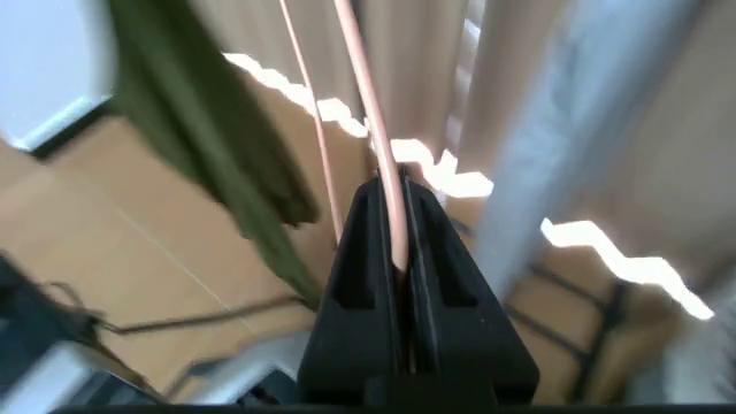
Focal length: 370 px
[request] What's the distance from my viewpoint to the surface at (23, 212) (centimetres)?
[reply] 139.2 cm
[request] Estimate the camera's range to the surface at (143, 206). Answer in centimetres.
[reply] 135.5 cm
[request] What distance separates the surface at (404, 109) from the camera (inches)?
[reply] 45.7 in
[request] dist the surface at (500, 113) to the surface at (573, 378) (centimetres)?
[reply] 70.0 cm
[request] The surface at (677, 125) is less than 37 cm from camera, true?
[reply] No
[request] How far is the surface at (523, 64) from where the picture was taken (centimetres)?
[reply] 81.2 cm
